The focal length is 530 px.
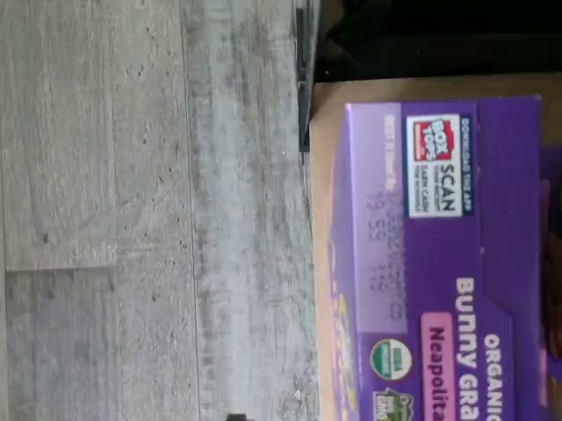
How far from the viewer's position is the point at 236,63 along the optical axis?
0.407 m

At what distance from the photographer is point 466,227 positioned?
0.415 ft

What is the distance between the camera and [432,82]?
328mm

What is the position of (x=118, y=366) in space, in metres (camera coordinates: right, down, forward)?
(-0.126, 0.109, 0.397)

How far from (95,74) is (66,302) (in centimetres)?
17.4

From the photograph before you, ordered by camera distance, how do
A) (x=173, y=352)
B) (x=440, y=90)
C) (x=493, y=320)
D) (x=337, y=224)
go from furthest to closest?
(x=173, y=352) → (x=440, y=90) → (x=337, y=224) → (x=493, y=320)

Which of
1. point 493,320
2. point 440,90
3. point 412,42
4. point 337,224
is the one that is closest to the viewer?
point 493,320

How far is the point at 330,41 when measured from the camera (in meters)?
0.272

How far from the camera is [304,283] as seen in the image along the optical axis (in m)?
0.401

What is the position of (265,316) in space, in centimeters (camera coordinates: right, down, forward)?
(-1.7, 7.3, 40.0)

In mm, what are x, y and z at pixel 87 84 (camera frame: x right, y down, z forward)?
(-153, -103, 405)

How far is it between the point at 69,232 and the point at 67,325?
69 millimetres

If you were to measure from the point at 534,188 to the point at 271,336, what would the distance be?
297 millimetres

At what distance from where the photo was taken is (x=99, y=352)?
1.304ft

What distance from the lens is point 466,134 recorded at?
127 mm

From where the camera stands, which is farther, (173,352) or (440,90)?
(173,352)

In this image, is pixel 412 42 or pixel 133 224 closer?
pixel 412 42

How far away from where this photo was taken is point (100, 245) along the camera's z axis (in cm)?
40.0

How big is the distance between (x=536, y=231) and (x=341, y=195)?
0.055 m

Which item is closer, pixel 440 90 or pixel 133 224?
pixel 440 90

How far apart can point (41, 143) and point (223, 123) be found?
0.138 metres

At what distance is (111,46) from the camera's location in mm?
406

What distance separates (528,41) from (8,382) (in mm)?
414
